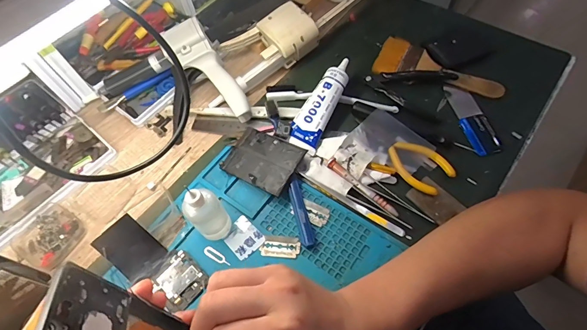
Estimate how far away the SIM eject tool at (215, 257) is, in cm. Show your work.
Edge pixels: (204, 247), (230, 265)
Physical span parallel to the image plane ≈ 3.3 cm
Span in pixels = √((230 - 204)² + (265 - 247)²) = 32 px
Focal length ≈ 340 px
Depth = focal length × physical span / span in pixels = 340 × 3.3 / 32 = 35.1 cm
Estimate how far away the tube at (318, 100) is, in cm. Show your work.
Edge pixels: (345, 57), (303, 148)
Physical span parallel to the image plane ≈ 12.5 cm
Span in pixels = √((345 - 303)² + (148 - 57)²) = 100 px
Depth = focal length × physical span / span in pixels = 340 × 12.5 / 100 = 42.5 cm
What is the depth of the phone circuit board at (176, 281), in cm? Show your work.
Edge pixels: (165, 309), (205, 272)
Physical span parallel to the image plane ≈ 5.6 cm
Span in pixels = √((205 - 165)² + (309 - 272)²) = 54 px
Depth = focal length × physical span / span in pixels = 340 × 5.6 / 54 = 35.3 cm
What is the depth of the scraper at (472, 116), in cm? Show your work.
Edge pixels: (450, 86), (492, 154)
Physical span parallel to the image plane ≈ 9.9 cm
Span in pixels = √((492 - 450)² + (154 - 86)²) = 80 px
Depth = focal length × physical span / span in pixels = 340 × 9.9 / 80 = 42.1 cm
